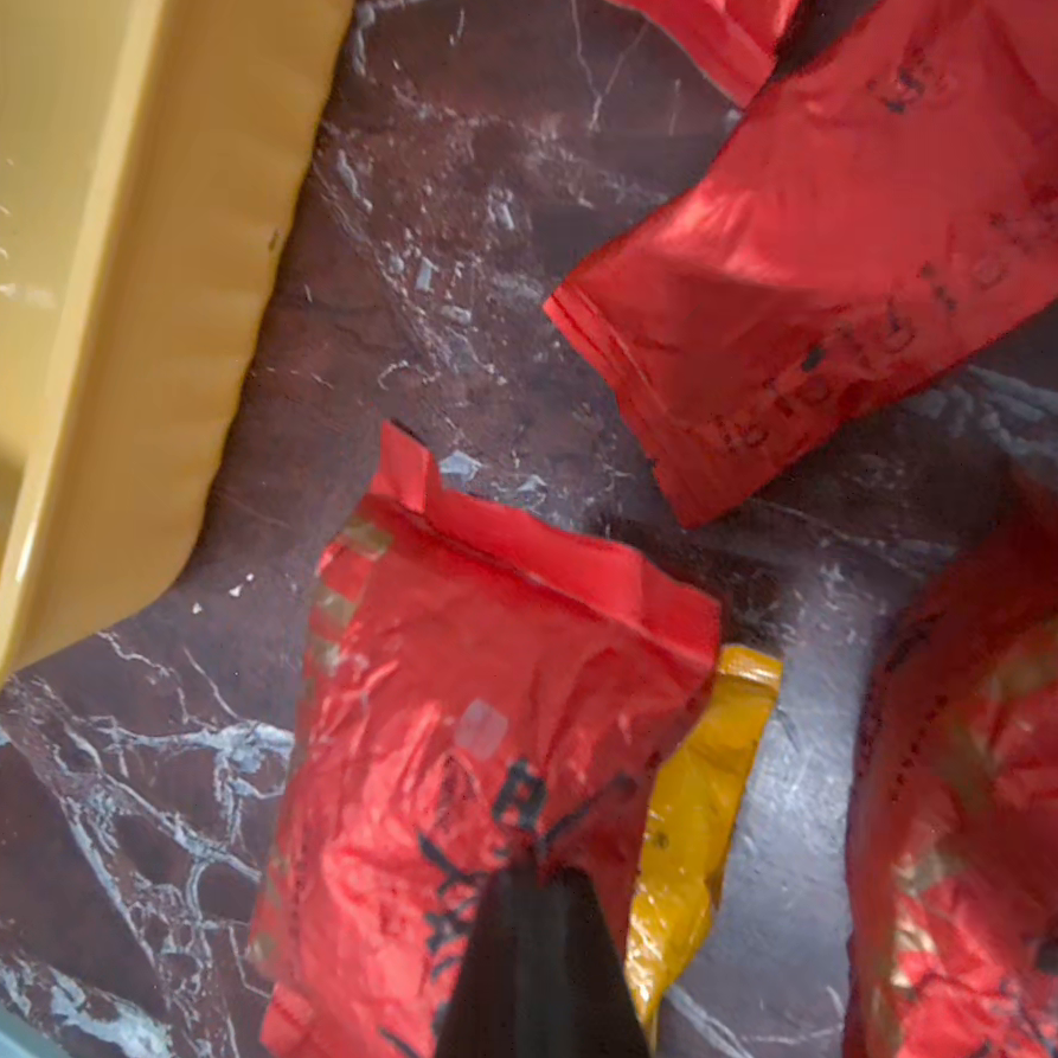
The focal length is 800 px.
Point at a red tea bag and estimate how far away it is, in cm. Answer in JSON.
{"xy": [1020, 786], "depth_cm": 10.6}
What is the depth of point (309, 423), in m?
0.205
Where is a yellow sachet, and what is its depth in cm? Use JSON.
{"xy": [705, 776], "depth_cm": 14.8}
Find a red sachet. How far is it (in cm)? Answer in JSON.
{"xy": [507, 658], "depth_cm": 9.5}
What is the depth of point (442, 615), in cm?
10.0
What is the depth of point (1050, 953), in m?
0.104
